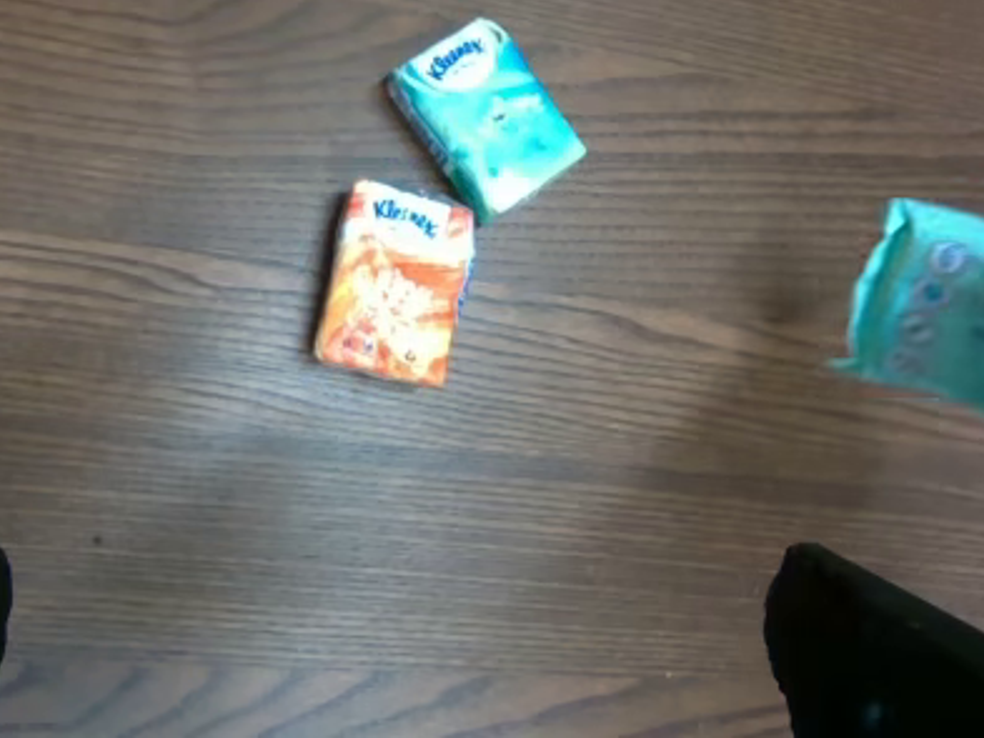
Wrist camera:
How much reach is still needed along the approach axis to get level with the teal packet located at column 469, row 96 (m)? Round it. Leave out the unit.
Answer: 0.27
Is the arm lined up on the teal packet located at column 469, row 96, give or take 0.05 m? Write 1 for yes and 0 for no.
Answer: 1
Project the fingertip-to-orange packet located at column 404, row 253 vector onto the approach axis: how long is it (m)? Round it. Leave out the unit.
Answer: 0.22
lateral delta fingertips to the orange packet located at column 404, row 253
Give it in m. Round it. Leave out the unit. Count right as positive.
Answer: 0.01
